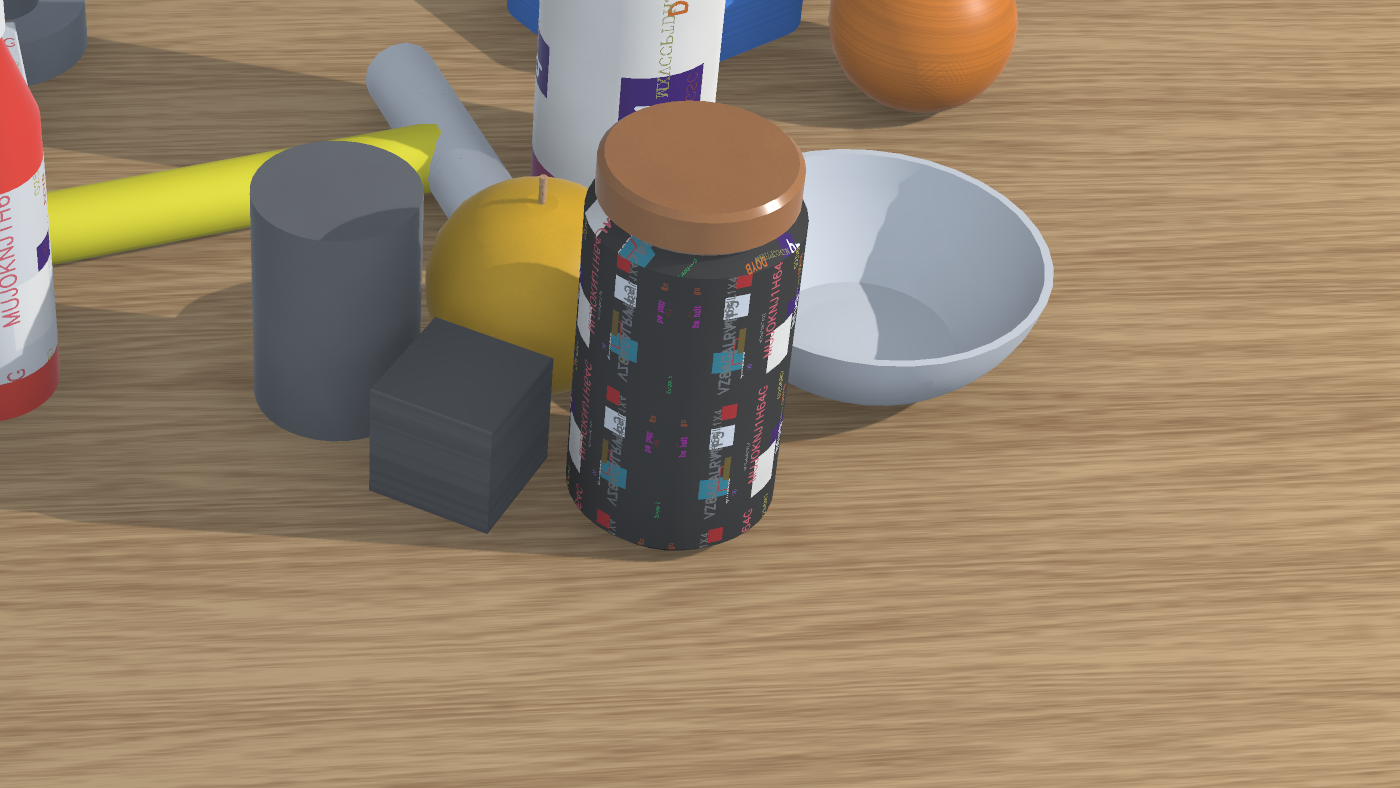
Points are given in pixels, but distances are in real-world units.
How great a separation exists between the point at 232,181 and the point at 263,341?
0.099 metres

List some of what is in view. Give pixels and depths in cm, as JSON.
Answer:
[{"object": "cylinder", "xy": [332, 282], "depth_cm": 88.9}, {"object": "block", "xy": [460, 424], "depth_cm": 87.8}]

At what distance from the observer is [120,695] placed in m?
0.836

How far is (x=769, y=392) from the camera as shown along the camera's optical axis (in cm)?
87.1

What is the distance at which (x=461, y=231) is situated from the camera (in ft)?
3.034

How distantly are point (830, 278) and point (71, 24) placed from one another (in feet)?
1.002

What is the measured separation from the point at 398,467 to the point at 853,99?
11.62 inches

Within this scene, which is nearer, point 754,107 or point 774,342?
point 774,342

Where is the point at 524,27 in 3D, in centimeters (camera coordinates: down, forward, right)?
(-14.5, 113.2, -6.9)

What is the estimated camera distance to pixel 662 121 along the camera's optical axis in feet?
2.797

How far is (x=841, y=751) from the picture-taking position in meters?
0.842

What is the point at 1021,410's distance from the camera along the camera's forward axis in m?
0.972

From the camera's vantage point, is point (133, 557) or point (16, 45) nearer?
point (133, 557)

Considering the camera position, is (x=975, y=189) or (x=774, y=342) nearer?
(x=774, y=342)

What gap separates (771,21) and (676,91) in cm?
14.4

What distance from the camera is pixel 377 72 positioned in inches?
41.82

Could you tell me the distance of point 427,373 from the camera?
89.4cm

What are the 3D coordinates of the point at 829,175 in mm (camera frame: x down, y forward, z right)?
(-77, 1010, 46)
